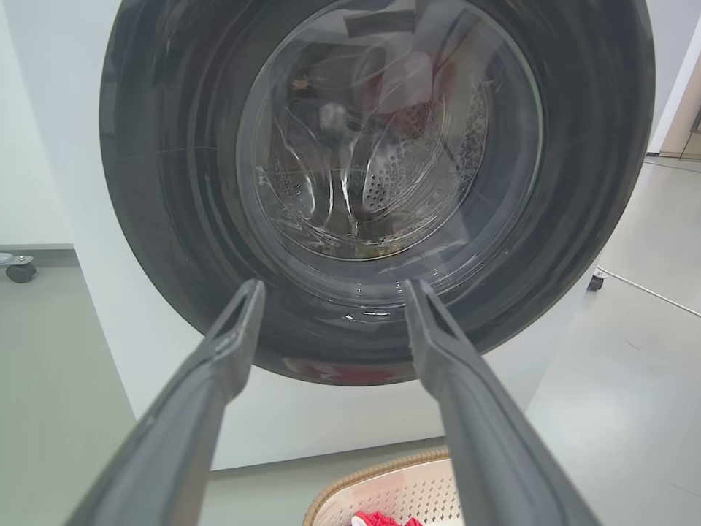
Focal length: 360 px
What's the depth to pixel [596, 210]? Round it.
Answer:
38cm
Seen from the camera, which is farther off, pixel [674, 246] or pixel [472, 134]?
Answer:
pixel [674, 246]
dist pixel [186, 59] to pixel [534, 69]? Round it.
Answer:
28cm
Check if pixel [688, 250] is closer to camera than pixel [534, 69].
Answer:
no
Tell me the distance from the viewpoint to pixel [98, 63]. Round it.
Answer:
26cm
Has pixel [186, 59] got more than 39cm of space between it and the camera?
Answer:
no
